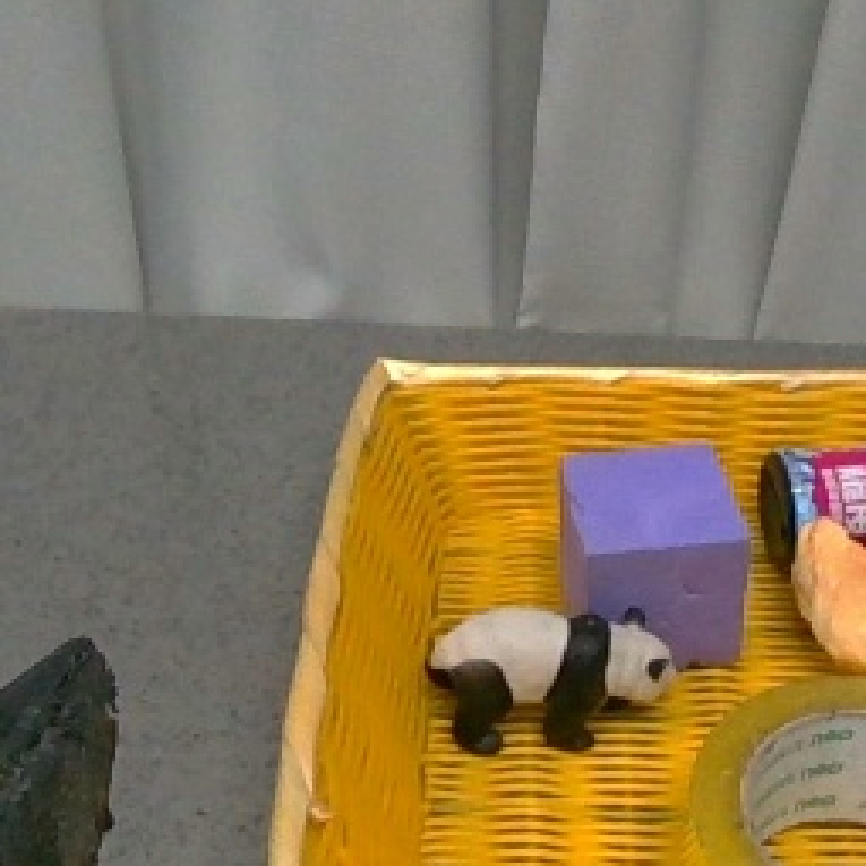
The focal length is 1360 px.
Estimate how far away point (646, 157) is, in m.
0.651
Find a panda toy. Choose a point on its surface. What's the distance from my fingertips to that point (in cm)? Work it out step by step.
Where the fingertips would meet: at (678, 688), depth ≈ 10.2 cm
Panda toy: at (511, 657), depth ≈ 44.0 cm
Forward = object depth - fingertip depth = 44.0 - 10.2 = 33.8 cm
Right of the fingertips ≈ -2.0 cm
Down from the fingertips ≈ 5.1 cm
Straight-line distance = sqrt(forward^2 + right^2 + down^2) = sqrt(33.8^2 + (-2.0)^2 + 5.1^2) = 34.2 cm
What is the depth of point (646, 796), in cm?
44.4
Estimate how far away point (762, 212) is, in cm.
68.6
